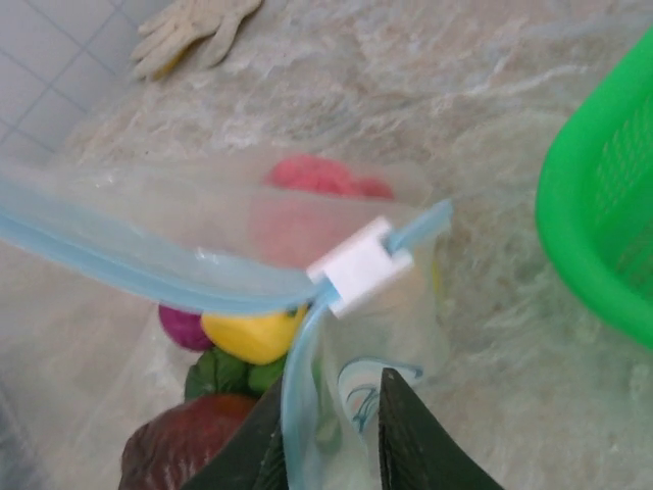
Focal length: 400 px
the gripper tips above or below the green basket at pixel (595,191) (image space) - Below.
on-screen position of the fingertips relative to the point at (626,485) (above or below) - Above.
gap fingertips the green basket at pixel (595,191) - 7 in.
